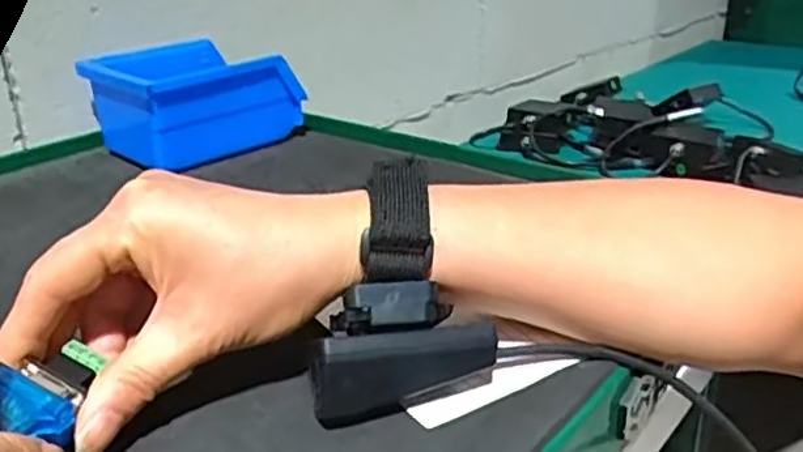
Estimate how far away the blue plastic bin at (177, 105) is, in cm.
60.1
